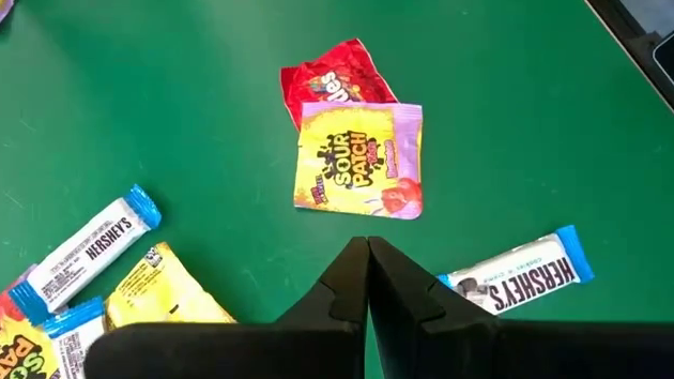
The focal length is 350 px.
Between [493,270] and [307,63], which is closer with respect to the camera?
[493,270]

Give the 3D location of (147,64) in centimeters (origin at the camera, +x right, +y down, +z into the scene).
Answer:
(-14.3, -9.4, 26.1)

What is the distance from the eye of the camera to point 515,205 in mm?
215

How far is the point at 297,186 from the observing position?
220 mm

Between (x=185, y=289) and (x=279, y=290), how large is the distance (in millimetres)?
54

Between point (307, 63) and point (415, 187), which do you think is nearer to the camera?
point (415, 187)

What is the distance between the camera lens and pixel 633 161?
220mm

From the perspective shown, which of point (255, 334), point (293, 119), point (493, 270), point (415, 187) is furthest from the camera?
point (293, 119)

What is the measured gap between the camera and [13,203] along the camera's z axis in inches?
9.07

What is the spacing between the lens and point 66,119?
249mm

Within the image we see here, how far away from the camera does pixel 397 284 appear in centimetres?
7.3

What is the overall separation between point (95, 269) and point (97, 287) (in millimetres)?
13

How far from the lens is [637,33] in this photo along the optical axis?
0.814 feet

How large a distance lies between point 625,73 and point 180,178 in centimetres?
31.5

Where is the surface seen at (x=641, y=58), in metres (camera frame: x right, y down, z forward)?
(0.213, -0.092, 0.240)

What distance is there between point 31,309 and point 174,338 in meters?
0.238

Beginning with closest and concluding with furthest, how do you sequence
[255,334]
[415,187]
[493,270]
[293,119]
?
1. [255,334]
2. [493,270]
3. [415,187]
4. [293,119]

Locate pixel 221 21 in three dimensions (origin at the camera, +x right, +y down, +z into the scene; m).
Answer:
(-0.090, -0.130, 0.270)

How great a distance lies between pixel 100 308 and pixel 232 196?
0.322 feet

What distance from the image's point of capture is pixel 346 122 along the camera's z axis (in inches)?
9.00

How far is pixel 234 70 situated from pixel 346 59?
0.082 meters

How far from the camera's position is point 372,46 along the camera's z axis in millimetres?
256

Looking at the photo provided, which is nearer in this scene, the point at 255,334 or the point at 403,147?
the point at 255,334
